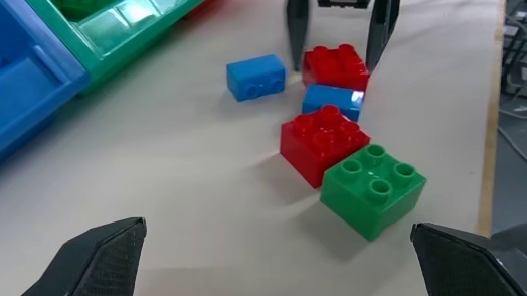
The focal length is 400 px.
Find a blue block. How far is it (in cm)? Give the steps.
Position in the image: (252, 79)
Opposite edges: (227, 84), (285, 71)
Size in pixels = √((285 - 227)² + (84 - 71)²) = 59 px
True size ≈ 3.7 cm
Distance from the camera = focal length × true size / size in pixels = 400 × 3.7 / 59 = 25.1 cm
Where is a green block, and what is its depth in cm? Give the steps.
Position in the image: (370, 187)
Opposite edges: (340, 162), (405, 214)
Size in pixels = √((405 - 340)² + (214 - 162)²) = 83 px
True size ≈ 3.7 cm
Distance from the camera = focal length × true size / size in pixels = 400 × 3.7 / 83 = 17.8 cm
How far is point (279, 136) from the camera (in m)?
0.22
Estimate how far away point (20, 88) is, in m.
0.19
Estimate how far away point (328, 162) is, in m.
0.19
